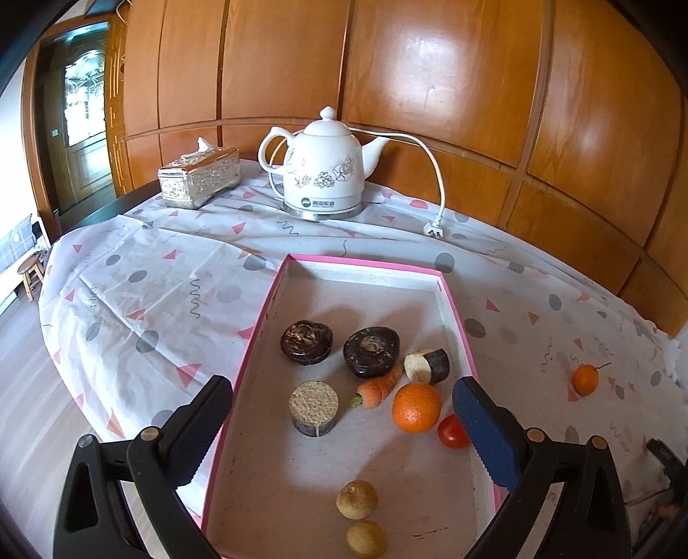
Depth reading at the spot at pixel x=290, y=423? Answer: 179 mm
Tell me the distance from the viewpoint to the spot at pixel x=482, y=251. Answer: 414 mm
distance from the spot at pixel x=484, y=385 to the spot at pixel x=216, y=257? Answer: 353 mm
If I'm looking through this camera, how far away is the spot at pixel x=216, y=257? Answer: 325 mm
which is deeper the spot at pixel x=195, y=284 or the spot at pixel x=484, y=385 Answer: The spot at pixel x=195, y=284
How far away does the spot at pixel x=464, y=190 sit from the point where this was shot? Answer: 445 mm
